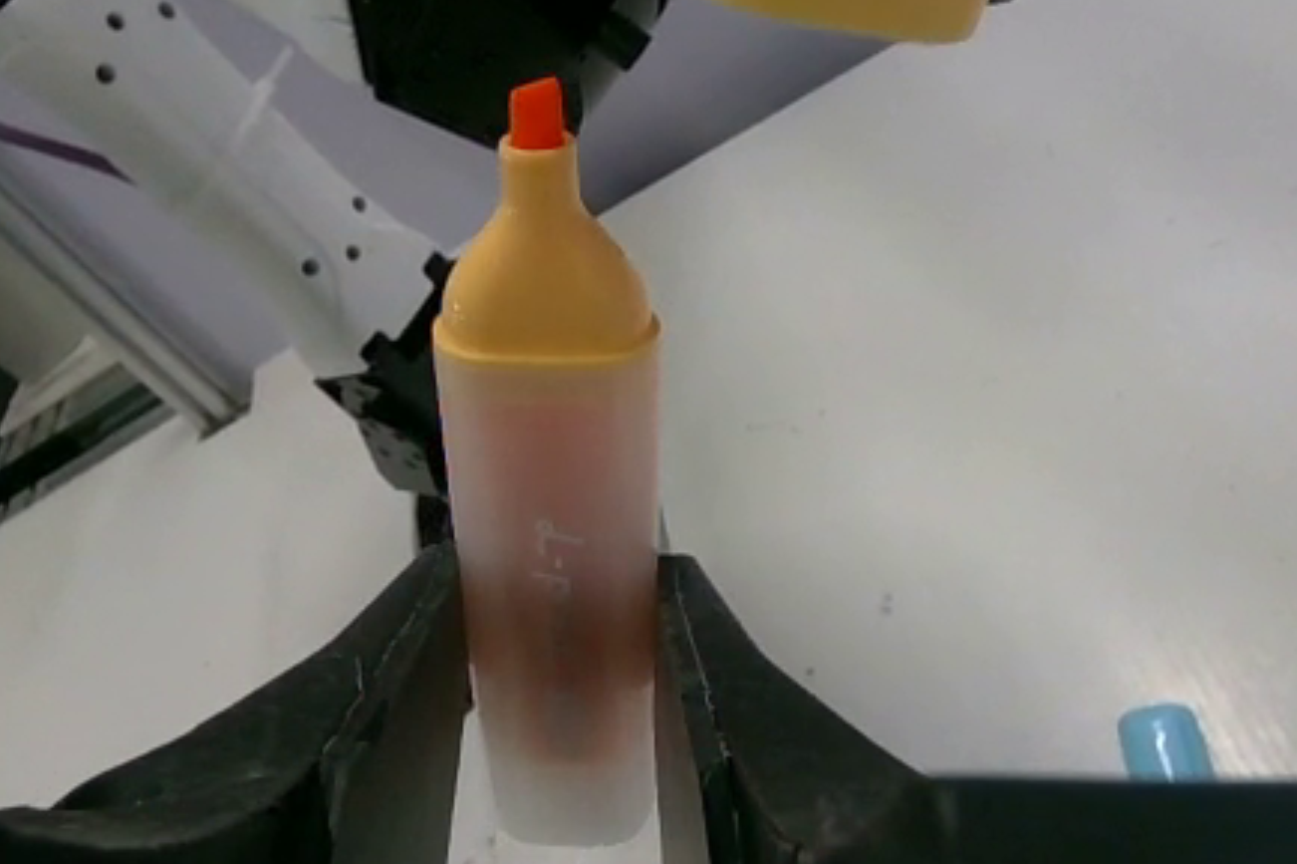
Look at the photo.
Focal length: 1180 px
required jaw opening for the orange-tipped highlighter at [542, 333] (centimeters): 2.3
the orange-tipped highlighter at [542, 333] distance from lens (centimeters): 11.7
